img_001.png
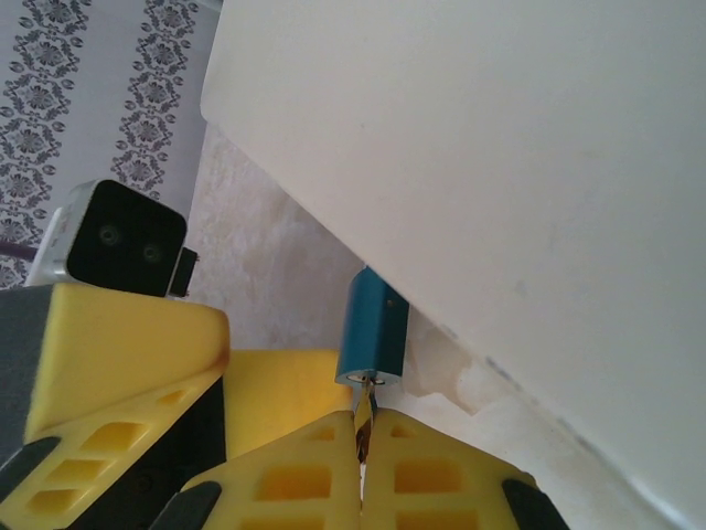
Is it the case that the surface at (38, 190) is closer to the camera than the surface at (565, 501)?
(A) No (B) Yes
A
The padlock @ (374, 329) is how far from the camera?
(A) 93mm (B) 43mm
A
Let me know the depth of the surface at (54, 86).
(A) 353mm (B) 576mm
B
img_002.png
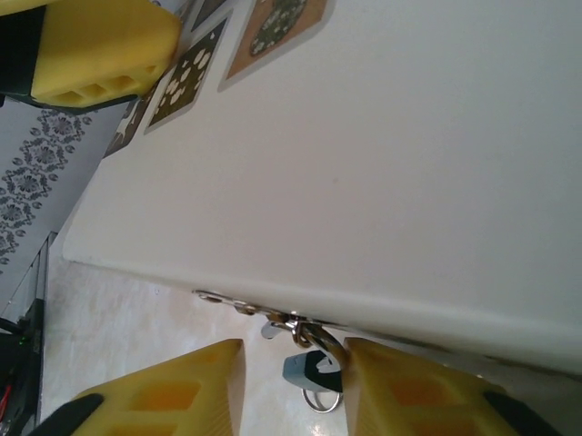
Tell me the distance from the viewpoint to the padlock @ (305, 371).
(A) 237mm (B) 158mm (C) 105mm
C
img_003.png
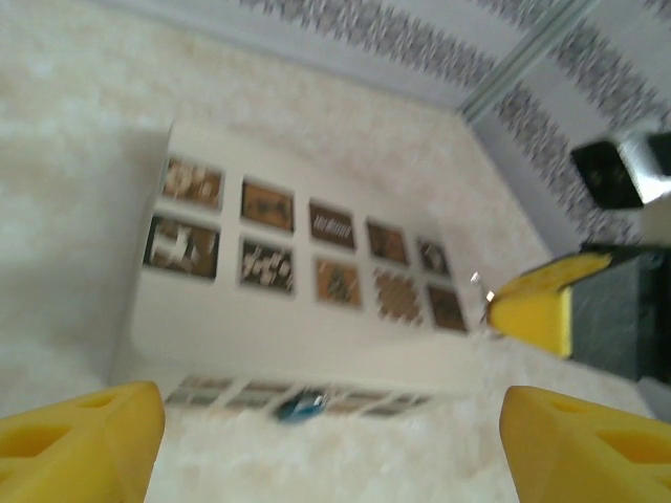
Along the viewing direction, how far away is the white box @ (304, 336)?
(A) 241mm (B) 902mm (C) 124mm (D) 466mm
A
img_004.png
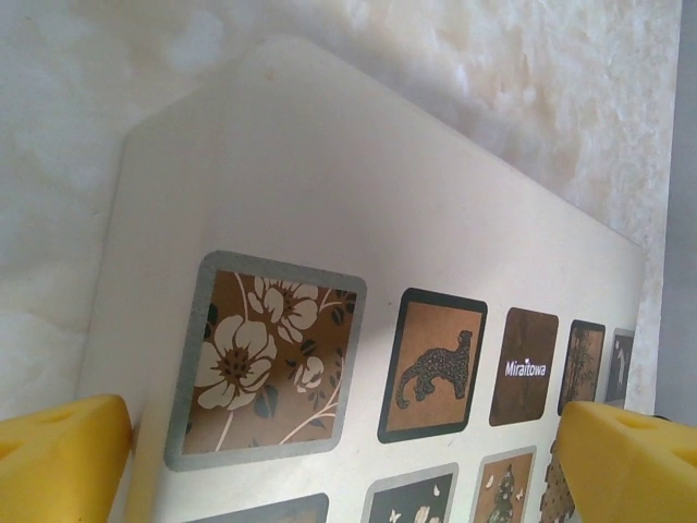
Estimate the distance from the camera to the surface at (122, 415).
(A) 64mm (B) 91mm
B
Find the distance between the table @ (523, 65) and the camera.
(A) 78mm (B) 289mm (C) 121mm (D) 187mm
B
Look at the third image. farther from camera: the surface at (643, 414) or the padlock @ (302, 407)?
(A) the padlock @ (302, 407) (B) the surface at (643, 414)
B
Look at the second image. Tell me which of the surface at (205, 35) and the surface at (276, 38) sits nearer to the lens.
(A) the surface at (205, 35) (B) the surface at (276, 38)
B
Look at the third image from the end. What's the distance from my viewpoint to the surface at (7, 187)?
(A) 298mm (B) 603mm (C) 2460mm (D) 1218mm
B
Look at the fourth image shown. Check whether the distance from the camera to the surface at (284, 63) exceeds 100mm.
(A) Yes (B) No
B
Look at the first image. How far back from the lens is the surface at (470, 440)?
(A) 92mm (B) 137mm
B
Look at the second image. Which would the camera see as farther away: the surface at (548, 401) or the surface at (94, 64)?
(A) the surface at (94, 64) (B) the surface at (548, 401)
A
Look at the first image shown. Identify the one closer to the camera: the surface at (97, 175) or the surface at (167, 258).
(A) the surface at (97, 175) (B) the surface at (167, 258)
B
